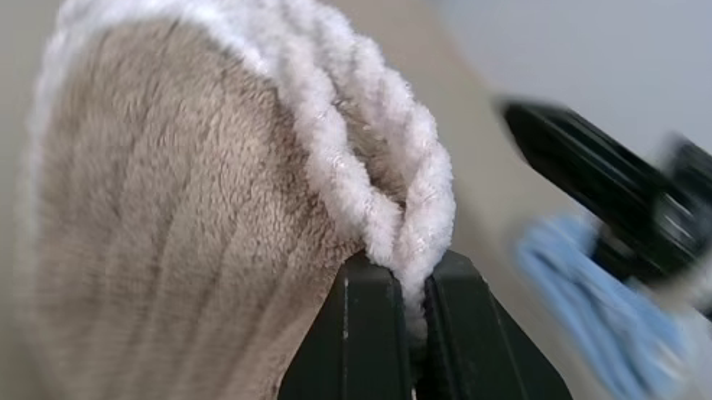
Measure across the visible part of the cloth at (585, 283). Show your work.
True size: about 16.3 cm
Opposite edges: (537, 223), (675, 395)
Size in the image = sqrt((675 - 537)^2 + (395 - 223)^2) = 221 px
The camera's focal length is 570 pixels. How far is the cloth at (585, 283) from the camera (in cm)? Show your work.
Depth = focal length * true size / size in the image = 570 * 16.3 / 221 = 42.0 cm
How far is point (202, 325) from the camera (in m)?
0.114
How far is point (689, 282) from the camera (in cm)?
24.3
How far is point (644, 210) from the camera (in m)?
0.241
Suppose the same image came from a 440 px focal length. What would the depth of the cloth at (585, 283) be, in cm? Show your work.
Depth = focal length * true size / size in the image = 440 * 16.3 / 221 = 32.5 cm
